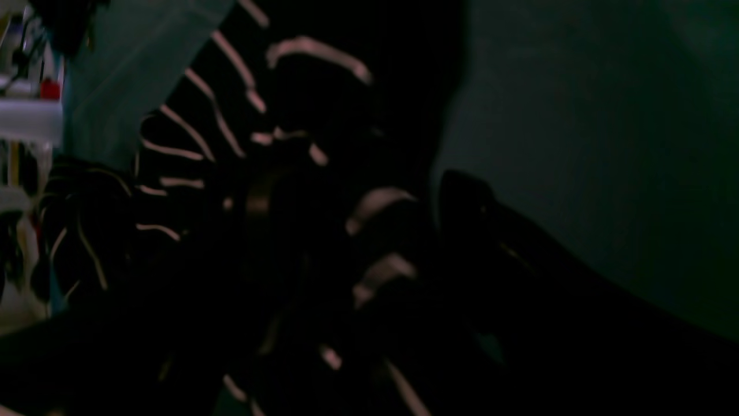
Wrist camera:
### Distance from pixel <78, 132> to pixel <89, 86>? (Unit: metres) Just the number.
0.072

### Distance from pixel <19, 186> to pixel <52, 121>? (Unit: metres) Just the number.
0.489

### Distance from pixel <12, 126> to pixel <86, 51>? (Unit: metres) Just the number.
0.201

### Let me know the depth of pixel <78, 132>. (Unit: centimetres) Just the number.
43.1

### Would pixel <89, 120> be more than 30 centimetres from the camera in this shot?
Yes

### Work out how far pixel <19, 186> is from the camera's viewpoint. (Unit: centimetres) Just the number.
78.5

